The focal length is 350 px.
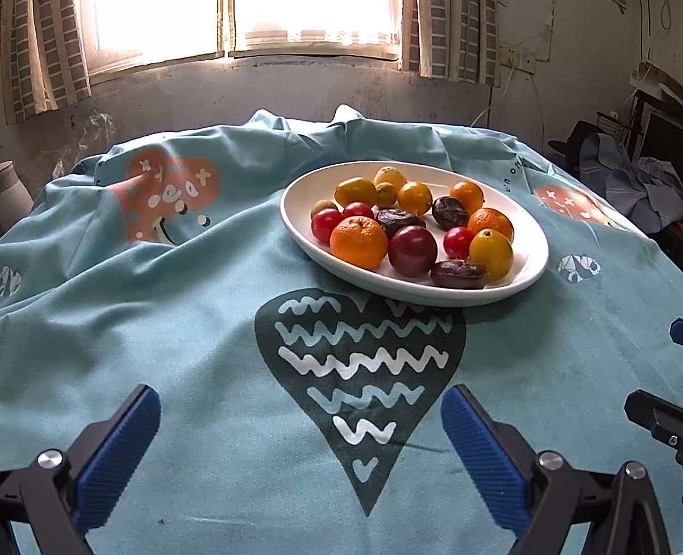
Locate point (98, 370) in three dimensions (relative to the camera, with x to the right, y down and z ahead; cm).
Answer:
(-15.4, 6.0, 17.8)

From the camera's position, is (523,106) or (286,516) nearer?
(286,516)

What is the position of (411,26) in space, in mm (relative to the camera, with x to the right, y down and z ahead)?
(229, -730, 815)

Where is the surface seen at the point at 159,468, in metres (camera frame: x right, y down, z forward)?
(-0.089, 0.097, 0.140)

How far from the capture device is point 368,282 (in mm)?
226

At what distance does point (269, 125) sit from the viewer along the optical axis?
54.9 cm

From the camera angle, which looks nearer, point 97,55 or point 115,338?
point 115,338

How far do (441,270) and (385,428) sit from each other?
0.391 ft

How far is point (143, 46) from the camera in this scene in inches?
30.92

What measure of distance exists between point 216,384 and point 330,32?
1.081m

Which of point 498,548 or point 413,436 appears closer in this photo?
point 498,548

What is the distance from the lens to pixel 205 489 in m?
0.137

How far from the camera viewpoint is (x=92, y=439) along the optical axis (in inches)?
2.61

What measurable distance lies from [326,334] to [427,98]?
3.627 feet

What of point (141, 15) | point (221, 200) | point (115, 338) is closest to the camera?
point (115, 338)

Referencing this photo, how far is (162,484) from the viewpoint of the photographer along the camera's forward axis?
133 millimetres

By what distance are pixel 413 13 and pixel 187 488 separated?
44.32 inches

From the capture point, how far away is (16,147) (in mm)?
806

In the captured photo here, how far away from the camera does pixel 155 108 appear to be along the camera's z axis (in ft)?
2.991

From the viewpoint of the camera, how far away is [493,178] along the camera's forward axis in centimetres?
45.7

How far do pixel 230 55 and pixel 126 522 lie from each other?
109.9 cm

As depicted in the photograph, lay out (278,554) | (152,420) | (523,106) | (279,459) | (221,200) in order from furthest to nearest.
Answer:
(523,106) → (221,200) → (279,459) → (278,554) → (152,420)

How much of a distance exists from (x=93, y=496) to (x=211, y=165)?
0.368 meters
